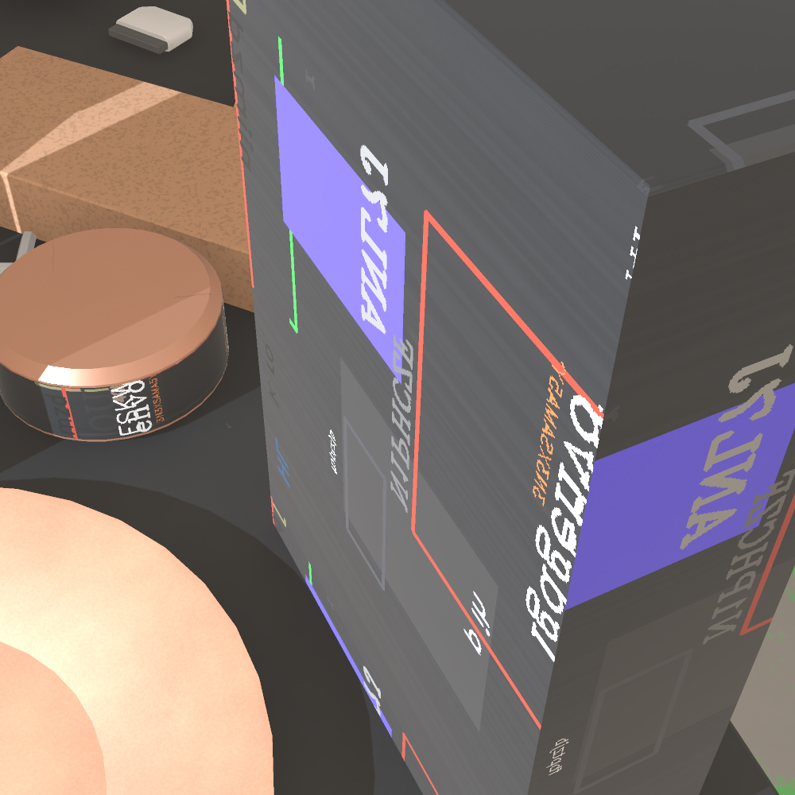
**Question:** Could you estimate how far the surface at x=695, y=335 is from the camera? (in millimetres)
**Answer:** Close to 165 mm.

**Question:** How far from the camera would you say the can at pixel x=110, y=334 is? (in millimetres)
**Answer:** Depth: 406 mm.

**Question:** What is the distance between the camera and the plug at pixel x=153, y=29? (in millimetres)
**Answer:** I'd say 609 mm.

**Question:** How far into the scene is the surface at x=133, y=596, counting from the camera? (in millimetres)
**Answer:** The camera is 356 mm from the surface at x=133, y=596.

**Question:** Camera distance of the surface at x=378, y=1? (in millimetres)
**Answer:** Somewhere near 192 mm.

